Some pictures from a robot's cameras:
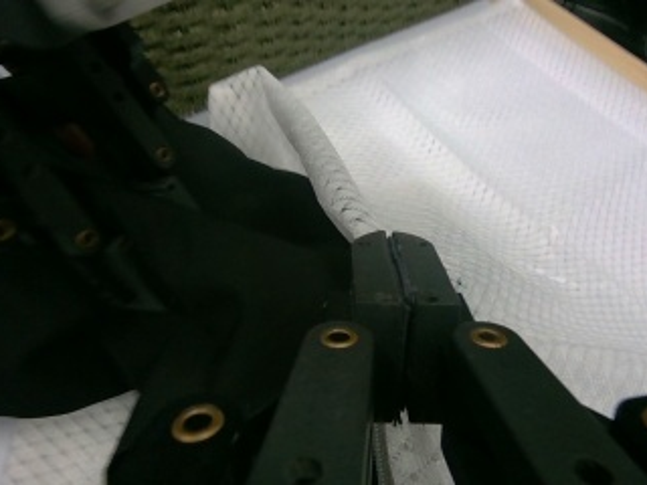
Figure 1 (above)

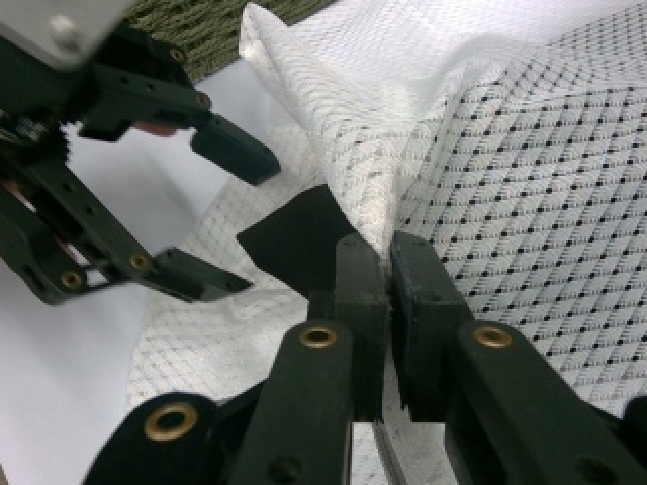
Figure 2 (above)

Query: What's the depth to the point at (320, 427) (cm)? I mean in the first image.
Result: 5.4
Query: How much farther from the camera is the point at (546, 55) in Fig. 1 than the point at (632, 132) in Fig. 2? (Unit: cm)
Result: 25.3
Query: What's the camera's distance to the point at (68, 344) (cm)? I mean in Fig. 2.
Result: 22.0
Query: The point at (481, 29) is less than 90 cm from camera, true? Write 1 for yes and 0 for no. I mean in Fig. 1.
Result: 1
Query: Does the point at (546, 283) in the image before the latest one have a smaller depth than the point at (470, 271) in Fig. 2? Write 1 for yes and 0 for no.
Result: 0
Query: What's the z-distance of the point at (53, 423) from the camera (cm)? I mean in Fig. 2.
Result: 20.3
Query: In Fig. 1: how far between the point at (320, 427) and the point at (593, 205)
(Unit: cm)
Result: 30.5
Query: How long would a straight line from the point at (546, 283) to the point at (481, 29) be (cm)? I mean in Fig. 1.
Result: 25.2
